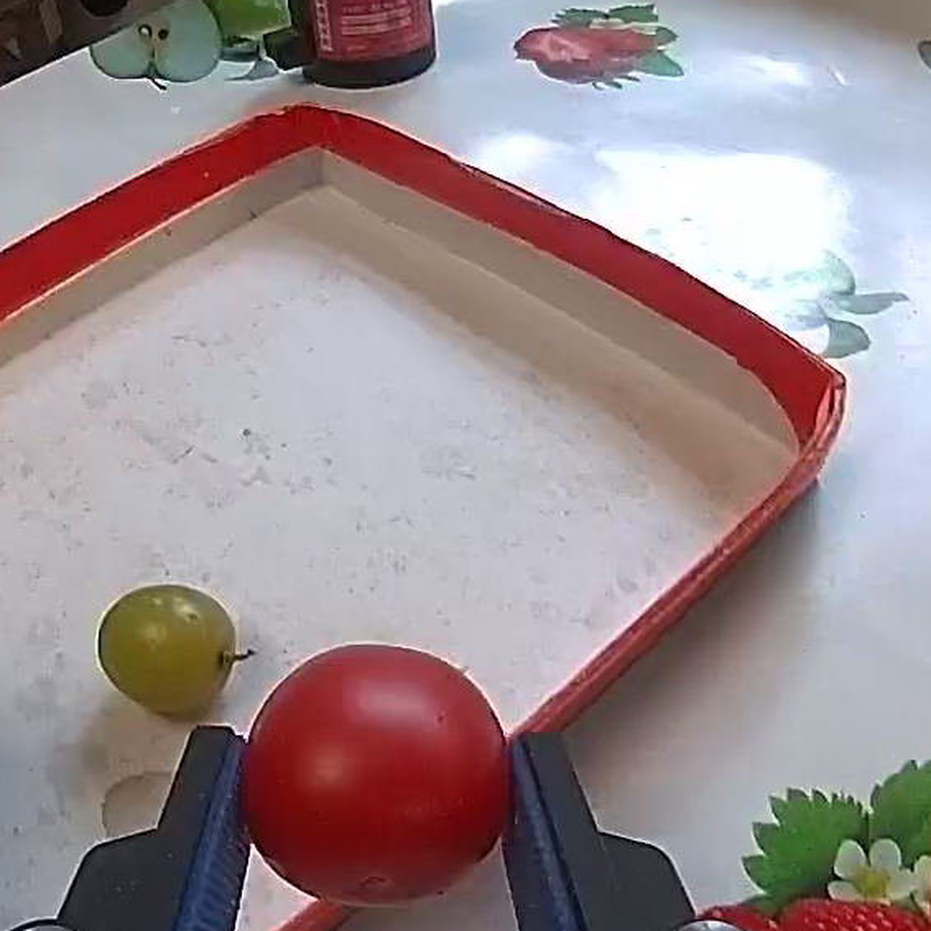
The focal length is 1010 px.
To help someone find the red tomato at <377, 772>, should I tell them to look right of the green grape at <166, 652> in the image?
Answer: Yes.
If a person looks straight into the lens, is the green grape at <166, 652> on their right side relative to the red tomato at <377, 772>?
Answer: Yes.
